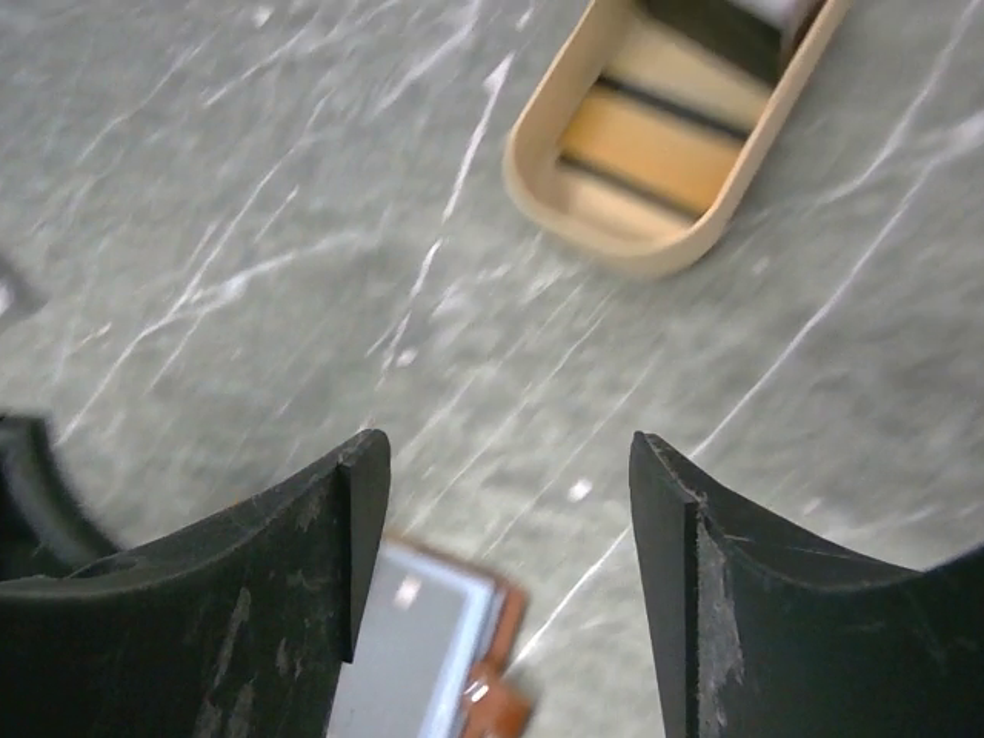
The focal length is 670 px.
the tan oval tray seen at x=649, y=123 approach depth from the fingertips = 218 mm
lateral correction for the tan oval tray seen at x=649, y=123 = Right
